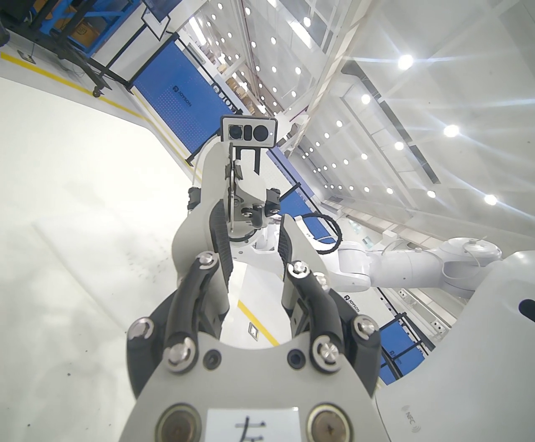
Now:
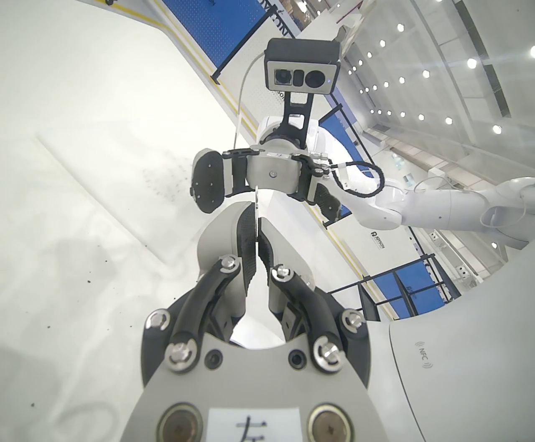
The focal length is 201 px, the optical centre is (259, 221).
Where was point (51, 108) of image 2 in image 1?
[48, 198]
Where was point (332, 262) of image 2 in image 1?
hidden
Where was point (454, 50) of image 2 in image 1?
[383, 137]
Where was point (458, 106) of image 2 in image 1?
[395, 179]
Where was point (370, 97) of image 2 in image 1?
[323, 175]
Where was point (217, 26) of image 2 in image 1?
[193, 122]
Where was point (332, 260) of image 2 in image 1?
hidden
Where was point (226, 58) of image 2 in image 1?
[200, 146]
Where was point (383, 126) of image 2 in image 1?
[337, 197]
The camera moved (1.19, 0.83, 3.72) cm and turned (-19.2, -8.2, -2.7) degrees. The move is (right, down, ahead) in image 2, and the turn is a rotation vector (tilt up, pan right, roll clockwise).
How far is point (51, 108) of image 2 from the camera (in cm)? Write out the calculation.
Same point in image 1: (48, 198)
Lens distortion: too large to triangulate
Estimated depth ≈ 21.1 cm
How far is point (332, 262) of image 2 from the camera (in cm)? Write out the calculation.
Same point in image 1: hidden, so can't triangulate
Estimated depth ≈ 334.0 cm
